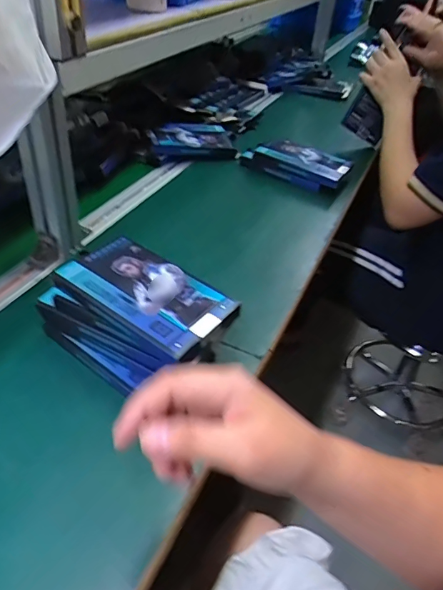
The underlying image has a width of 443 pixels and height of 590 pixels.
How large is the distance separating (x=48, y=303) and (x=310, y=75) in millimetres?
1226

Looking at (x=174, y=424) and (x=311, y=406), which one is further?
(x=311, y=406)

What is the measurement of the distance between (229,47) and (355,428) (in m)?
1.152

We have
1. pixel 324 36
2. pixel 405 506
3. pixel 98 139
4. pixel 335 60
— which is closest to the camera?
pixel 405 506

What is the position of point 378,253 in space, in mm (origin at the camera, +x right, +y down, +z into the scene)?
(349, -91, 1030)

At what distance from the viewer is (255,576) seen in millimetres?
546

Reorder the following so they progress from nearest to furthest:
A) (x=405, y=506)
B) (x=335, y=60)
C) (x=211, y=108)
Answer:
(x=405, y=506) < (x=211, y=108) < (x=335, y=60)

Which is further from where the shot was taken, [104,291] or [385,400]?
[385,400]

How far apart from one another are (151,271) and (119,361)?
0.316 feet

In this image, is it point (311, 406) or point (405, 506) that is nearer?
point (405, 506)

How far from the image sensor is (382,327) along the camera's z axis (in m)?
1.095

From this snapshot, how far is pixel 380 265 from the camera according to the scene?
1027 mm

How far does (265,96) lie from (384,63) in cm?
41.3

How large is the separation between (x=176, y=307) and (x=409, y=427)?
1051 mm

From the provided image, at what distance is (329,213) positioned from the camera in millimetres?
836

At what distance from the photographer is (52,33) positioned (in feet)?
1.403

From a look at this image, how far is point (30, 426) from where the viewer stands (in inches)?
16.67

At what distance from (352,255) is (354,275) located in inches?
1.86

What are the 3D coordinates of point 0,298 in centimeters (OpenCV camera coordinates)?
(-26.1, 0.4, 54.6)

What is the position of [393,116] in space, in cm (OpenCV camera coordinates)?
(34.4, -35.7, 92.6)

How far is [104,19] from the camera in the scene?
32.31 inches

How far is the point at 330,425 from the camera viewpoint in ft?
4.441

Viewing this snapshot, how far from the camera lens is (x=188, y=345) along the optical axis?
0.409 meters
